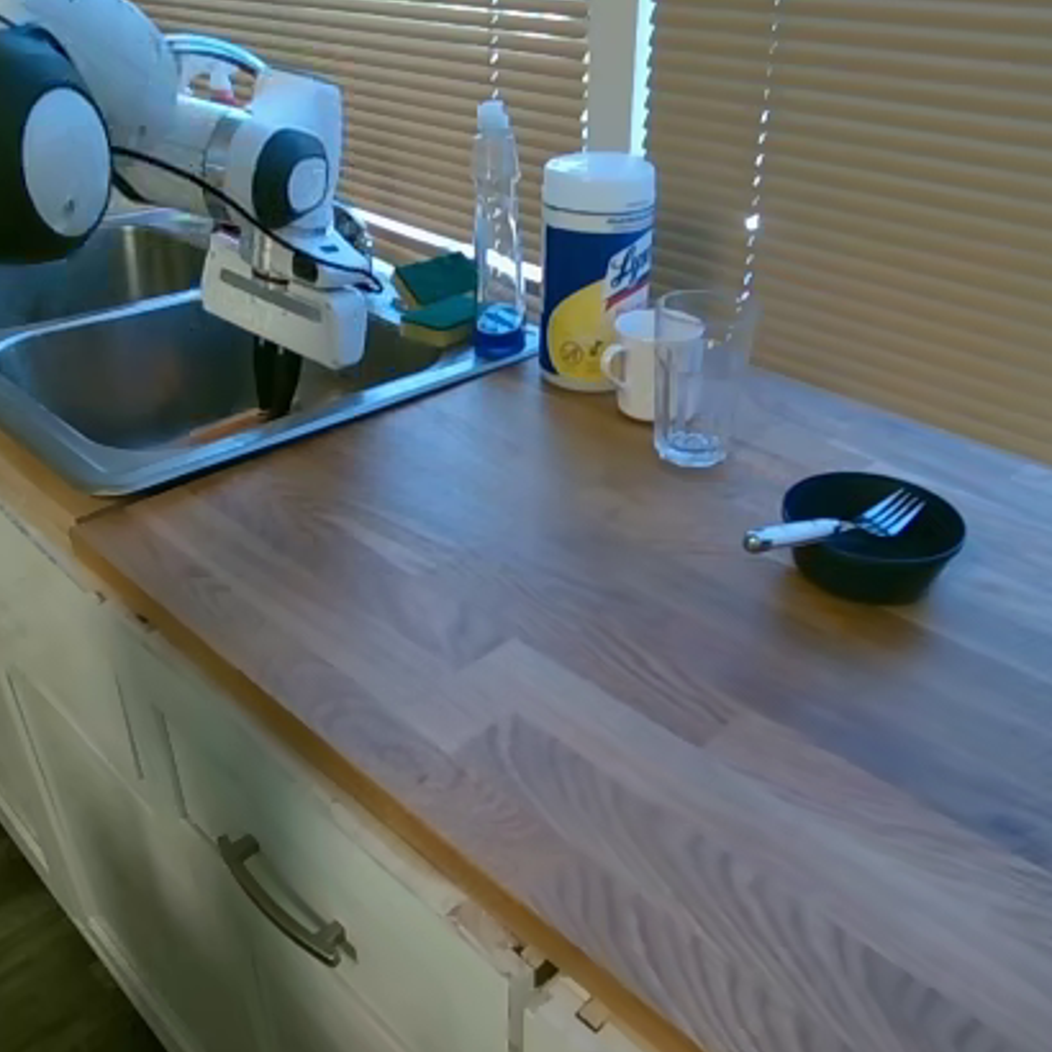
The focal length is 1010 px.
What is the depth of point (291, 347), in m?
0.984
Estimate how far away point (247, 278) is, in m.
0.994
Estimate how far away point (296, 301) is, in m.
0.964
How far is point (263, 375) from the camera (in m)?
1.032
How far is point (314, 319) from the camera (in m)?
0.957
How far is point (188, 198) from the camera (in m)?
0.835
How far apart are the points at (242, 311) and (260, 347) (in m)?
0.039
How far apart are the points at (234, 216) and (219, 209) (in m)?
0.013
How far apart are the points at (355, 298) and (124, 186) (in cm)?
21.7
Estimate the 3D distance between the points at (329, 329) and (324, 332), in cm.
1.3
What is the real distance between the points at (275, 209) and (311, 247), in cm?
10.3
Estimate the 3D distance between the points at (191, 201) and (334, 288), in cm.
14.4
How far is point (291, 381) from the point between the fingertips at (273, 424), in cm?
5.9
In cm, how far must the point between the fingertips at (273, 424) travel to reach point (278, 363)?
7.7
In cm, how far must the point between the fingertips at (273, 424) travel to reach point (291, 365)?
7.8
